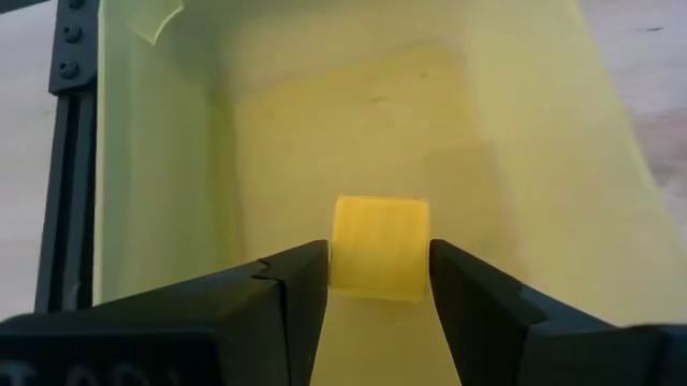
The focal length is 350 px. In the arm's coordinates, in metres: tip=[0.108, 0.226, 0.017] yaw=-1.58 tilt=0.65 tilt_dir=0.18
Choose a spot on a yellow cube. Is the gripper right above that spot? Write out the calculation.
Yellow cube: at (378, 246)
Where the gripper would land: (379, 257)
Offset right in the image ≈ 0.000 m
Offset up in the image ≈ 0.003 m
Image right, in the arm's axes = (cos(yaw), sin(yaw)) = (cos(-1.58), sin(-1.58)) = (-0.009, -1.000)
Image up, in the arm's axes = (-sin(yaw), cos(yaw)) = (1.000, -0.009)
Move = offset right * image right + offset up * image up = 0.000 * (-0.009, -1.000) + 0.003 * (1.000, -0.009) = (0.003, 0.000) m
Target = tip + move = (0.108, 0.226) + (0.003, 0.000) = (0.111, 0.226) m
Length of the move = sqrt(0.003^2 + 0.000^2) = 0.003 m
Lined up (within 0.02 m)? 0.003 < 0.02, so yes
